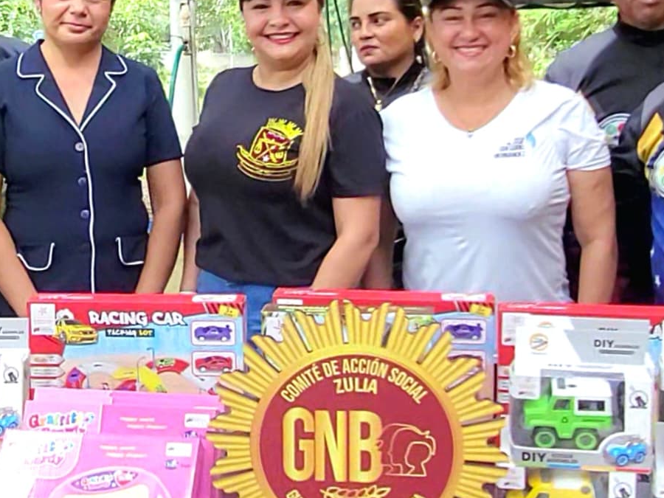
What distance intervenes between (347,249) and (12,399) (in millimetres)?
926

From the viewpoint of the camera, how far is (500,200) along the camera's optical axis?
8.05 ft

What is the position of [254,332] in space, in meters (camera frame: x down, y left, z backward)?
(0.17, 0.16, -2.33)

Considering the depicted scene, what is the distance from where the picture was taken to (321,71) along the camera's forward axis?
8.67 ft

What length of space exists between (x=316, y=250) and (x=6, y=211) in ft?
2.56

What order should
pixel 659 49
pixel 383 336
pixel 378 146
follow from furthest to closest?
pixel 659 49 → pixel 378 146 → pixel 383 336

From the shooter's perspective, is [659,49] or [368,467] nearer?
[368,467]

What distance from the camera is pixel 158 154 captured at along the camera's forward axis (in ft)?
9.44

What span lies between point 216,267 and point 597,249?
2.90ft

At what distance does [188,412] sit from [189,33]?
4.73 m

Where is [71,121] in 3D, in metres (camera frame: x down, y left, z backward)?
(-0.31, 0.63, -2.75)

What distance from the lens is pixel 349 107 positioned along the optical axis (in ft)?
8.59

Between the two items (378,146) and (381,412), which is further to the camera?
(378,146)

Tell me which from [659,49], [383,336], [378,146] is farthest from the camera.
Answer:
[659,49]

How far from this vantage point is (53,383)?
6.35 ft

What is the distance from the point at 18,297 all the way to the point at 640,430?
4.98 feet

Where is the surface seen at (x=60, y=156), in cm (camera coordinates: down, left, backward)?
(-22, 65, -274)

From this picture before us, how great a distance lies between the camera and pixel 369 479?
5.35 feet

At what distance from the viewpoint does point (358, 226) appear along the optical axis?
2599mm

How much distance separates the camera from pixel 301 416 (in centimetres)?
162

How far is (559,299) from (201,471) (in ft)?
3.58

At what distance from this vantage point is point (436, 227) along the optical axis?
2531 mm

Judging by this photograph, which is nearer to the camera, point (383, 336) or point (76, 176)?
point (383, 336)
